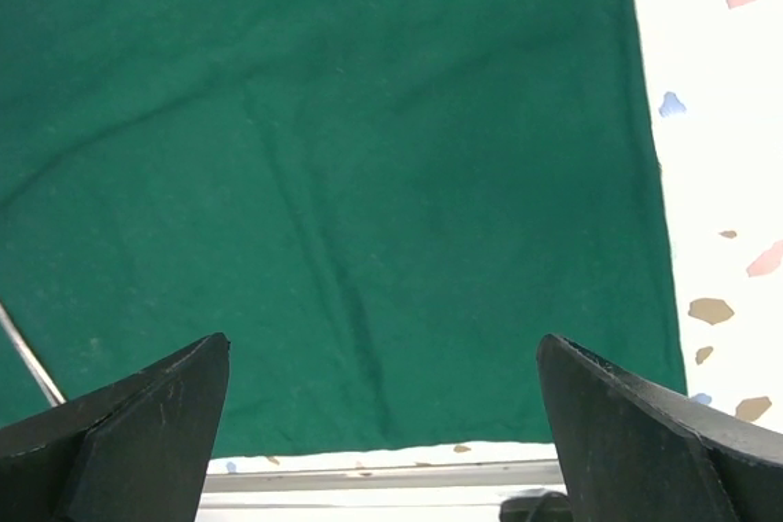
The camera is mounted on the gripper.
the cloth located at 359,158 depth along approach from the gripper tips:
14.1 centimetres.
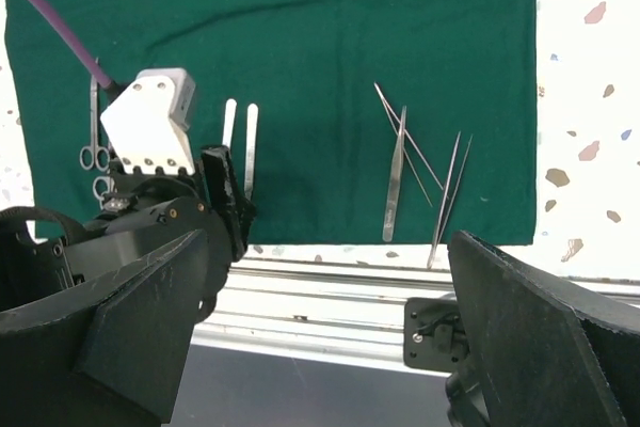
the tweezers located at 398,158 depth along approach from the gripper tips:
20.3 centimetres.
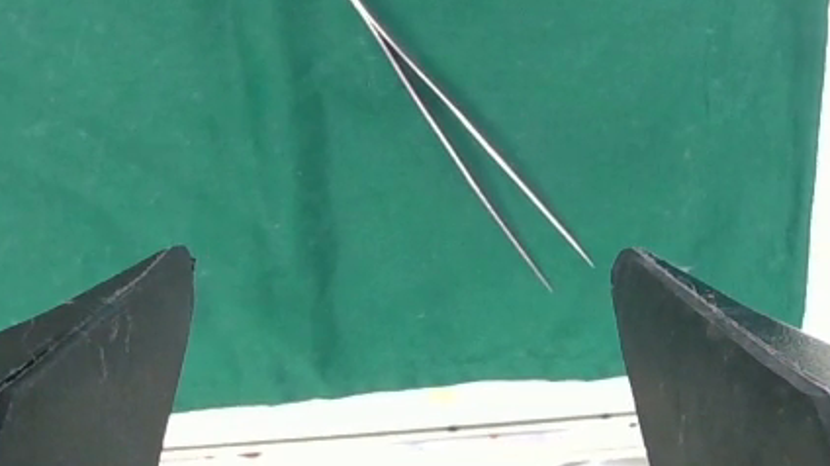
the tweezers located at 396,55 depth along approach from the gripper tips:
10.8 centimetres.
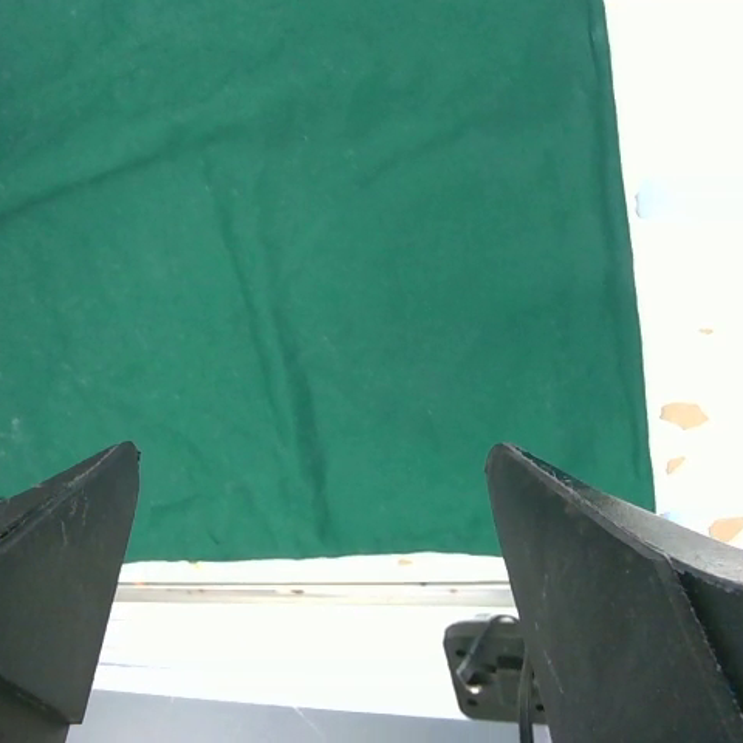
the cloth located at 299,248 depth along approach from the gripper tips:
16.1 centimetres.
